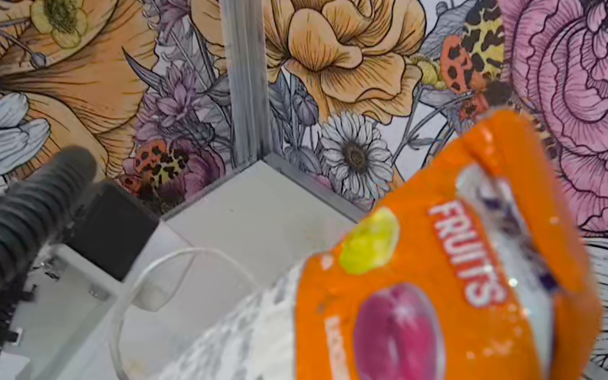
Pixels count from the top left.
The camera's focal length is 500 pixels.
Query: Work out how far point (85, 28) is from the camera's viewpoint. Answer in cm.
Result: Around 59 cm
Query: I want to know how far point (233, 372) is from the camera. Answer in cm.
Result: Around 8 cm
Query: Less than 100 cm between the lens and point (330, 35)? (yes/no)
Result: Yes
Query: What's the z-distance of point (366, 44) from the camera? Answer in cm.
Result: Around 62 cm
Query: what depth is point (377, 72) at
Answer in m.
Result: Around 0.62 m
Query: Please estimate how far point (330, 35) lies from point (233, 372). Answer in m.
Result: Around 0.61 m
